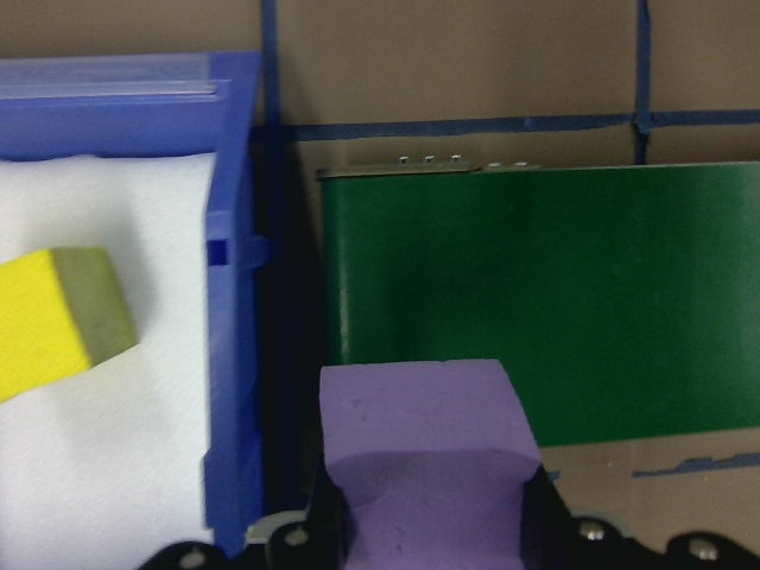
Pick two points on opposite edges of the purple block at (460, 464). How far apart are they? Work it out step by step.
Actual size ~ 5.5 cm
Endpoints: (328, 470), (539, 462)
Size in pixels = sqrt((539 - 328)**2 + (470 - 462)**2) = 211 px
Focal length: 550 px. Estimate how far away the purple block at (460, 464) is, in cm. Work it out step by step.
Distance from the camera = focal length * actual size / size in pixels = 550 * 5.5 / 211 = 14.3 cm
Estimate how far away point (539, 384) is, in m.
0.280
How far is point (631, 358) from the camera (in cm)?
28.5
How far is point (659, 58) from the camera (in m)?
0.340
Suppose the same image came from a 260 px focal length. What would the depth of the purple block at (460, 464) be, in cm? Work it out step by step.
Distance from the camera = focal length * actual size / size in pixels = 260 * 5.5 / 211 = 6.8 cm
